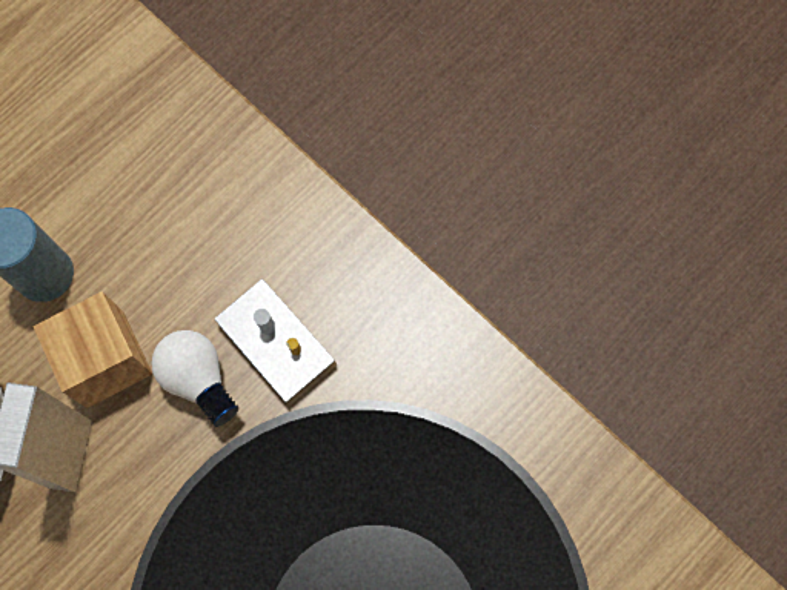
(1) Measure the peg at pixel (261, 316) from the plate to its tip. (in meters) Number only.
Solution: 0.02
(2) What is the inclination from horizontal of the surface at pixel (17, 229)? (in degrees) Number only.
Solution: 0
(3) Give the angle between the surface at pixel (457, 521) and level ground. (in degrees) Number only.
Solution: 58
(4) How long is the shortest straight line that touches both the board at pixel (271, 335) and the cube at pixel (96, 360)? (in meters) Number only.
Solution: 0.04
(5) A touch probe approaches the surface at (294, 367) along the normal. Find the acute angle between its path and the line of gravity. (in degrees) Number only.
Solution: 0
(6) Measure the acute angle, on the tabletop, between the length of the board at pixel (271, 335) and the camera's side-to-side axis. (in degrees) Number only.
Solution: 49
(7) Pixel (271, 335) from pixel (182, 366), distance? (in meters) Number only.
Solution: 0.05
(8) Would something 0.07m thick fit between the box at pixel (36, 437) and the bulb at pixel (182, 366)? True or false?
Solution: False.
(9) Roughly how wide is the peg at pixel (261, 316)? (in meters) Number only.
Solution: 0.01
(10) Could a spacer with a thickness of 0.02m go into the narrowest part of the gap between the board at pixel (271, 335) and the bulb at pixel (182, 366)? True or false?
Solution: False.
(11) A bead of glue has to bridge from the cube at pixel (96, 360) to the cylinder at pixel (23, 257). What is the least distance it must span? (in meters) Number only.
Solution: 0.03
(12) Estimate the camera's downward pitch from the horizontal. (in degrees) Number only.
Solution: 72
